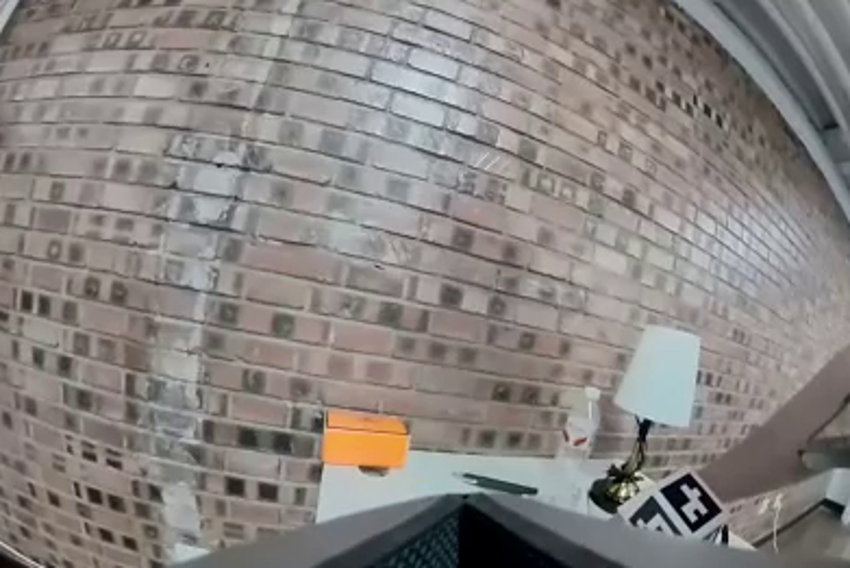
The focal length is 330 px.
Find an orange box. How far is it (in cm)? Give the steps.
Location: (366, 438)
Edges: (325, 436), (409, 447)
Size in pixels = sqrt((409 - 325)^2 + (447 - 436)^2) = 85 px
Actual size ≈ 14.9 cm
Depth = focal length * actual size / size in pixels = 330 * 14.9 / 85 = 57.8 cm
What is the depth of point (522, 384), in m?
0.72
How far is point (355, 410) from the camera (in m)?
0.62
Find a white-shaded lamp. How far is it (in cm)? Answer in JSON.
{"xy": [661, 377], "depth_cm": 60.7}
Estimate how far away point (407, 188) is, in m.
0.59
